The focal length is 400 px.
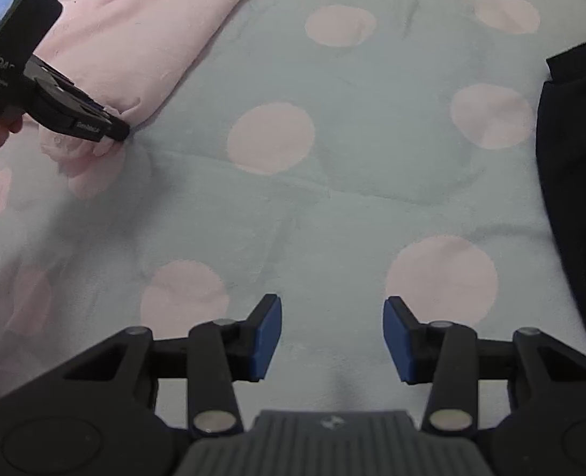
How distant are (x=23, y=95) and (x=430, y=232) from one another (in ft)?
1.001

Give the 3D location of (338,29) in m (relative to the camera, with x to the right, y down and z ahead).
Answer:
(0.042, -0.208, 0.362)

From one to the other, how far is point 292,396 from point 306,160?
0.577 ft

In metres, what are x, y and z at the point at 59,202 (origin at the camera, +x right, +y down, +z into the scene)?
(-0.242, -0.032, 0.364)

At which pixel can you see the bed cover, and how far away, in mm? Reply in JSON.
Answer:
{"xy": [341, 181], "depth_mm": 297}

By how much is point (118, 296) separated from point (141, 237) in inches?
2.07

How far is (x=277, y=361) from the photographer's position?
260mm

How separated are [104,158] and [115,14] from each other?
0.841 feet

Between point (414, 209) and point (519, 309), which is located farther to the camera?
point (414, 209)

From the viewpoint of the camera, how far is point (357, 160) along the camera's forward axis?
0.988 feet

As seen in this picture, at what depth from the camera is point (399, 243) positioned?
0.269 m

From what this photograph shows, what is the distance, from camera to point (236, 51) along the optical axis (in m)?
0.381

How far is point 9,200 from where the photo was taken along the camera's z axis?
15.38 inches

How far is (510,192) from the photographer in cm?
26.1

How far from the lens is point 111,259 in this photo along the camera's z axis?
1.054ft

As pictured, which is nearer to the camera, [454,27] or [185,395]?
[185,395]

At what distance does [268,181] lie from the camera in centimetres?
31.2

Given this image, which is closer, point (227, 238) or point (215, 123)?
point (227, 238)
